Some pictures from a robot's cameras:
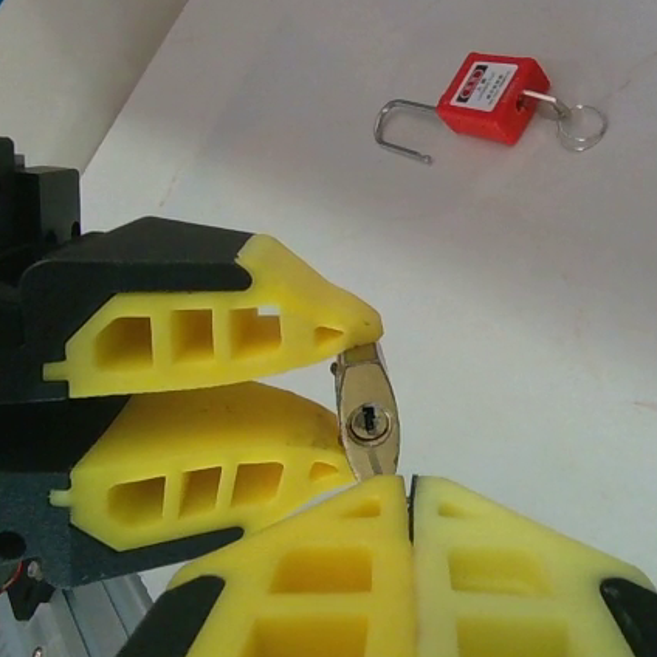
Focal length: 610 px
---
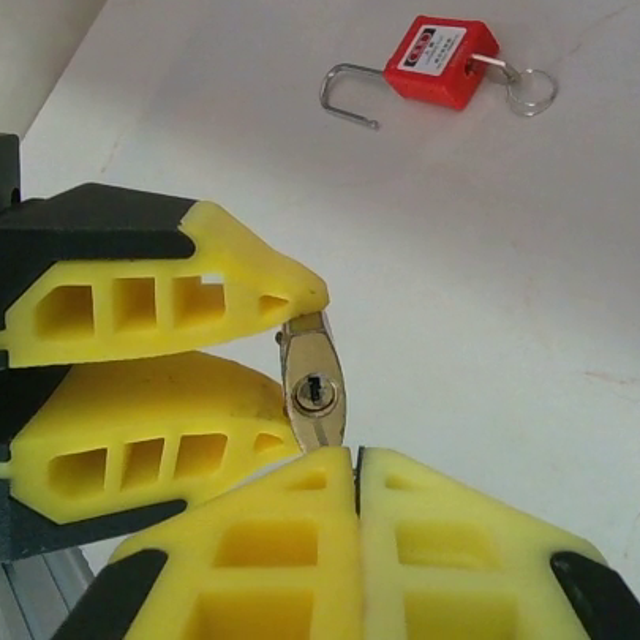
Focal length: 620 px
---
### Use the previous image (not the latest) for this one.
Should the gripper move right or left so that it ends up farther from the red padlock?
left

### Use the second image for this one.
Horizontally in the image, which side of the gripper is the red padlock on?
right

